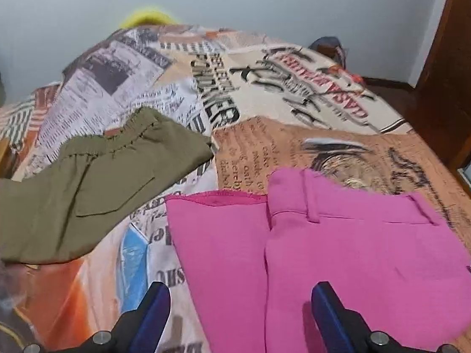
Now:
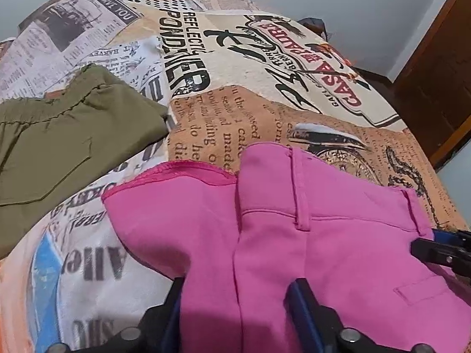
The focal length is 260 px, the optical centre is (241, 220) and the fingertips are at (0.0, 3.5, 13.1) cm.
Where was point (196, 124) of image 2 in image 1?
[232, 147]
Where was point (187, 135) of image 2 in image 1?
[227, 155]
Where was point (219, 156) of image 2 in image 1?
[250, 167]
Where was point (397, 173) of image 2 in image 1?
[400, 169]
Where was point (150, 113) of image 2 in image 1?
[198, 142]
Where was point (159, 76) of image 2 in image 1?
[200, 114]
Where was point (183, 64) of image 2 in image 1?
[218, 102]
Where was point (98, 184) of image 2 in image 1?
[165, 193]
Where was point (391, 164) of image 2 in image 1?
[394, 162]
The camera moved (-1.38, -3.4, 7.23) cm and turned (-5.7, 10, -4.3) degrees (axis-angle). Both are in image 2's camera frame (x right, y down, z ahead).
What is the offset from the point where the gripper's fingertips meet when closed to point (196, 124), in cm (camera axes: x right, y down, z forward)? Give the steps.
Same point in image 1: (232, 147)
Lens distortion: too large to triangulate
Estimated depth ≈ 17.2 cm
Right of the camera ≈ -3.2 cm
Down from the camera ≈ -6.7 cm
From the fingertips = (right, down, depth) − fingertips = (-3.2, -6.7, 17.2) − (0.0, 3.5, 13.1) = (-3.2, -10.2, 4.1) cm
Would closing now pinch that exact spot? no
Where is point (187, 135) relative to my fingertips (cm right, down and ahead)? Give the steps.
Same point in image 1: (227, 155)
Lens distortion: too large to triangulate
Estimated depth ≈ 16.3 cm
Right of the camera ≈ -3.6 cm
Down from the camera ≈ -5.6 cm
From the fingertips = (right, down, depth) − fingertips = (-3.6, -5.6, 16.3) − (0.0, 3.5, 13.1) = (-3.6, -9.1, 3.2) cm
Would closing now pinch that exact spot? no
